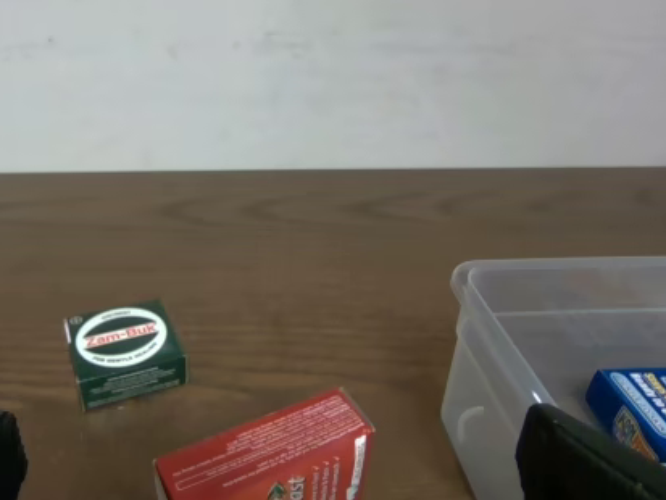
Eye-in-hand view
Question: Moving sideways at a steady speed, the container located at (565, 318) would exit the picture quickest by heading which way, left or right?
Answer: right

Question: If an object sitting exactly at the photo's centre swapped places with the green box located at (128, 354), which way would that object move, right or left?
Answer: left

